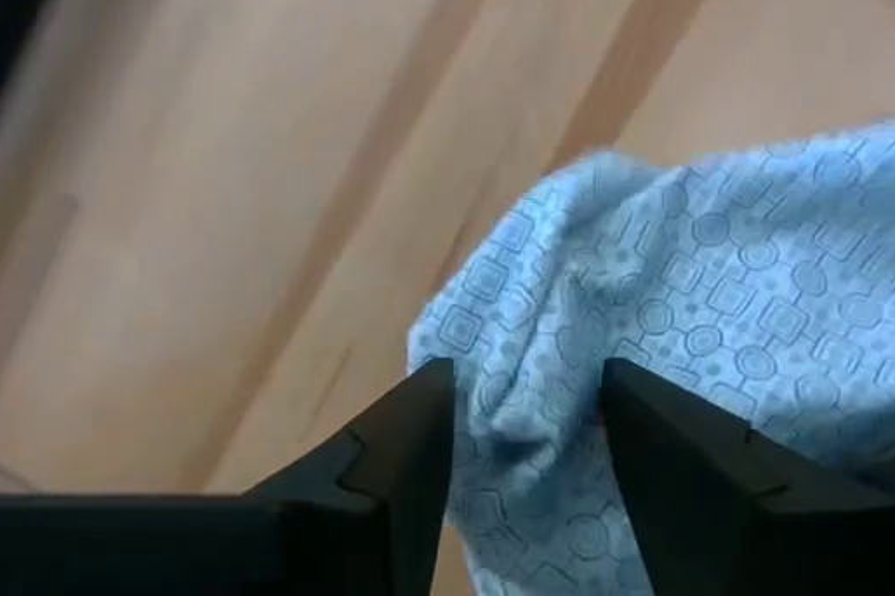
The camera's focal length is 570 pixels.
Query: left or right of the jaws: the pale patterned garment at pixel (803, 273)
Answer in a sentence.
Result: To reach the pale patterned garment at pixel (803, 273), the hand has to go right.
